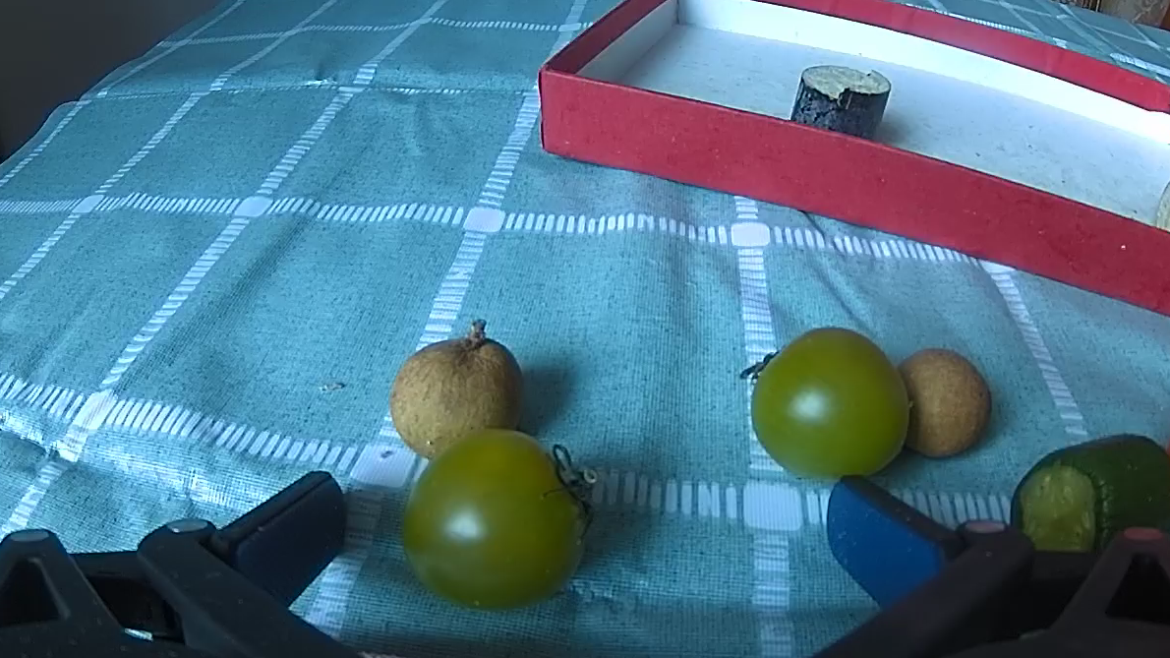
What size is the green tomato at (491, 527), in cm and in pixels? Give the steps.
True span ≈ 3.2 cm
Edge pixels: (443, 451), (538, 600)
Apparent span = √((538 - 443)² + (600 - 451)²) = 177 px
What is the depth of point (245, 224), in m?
0.244
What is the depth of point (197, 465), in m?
0.160
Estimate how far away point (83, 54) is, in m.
0.748
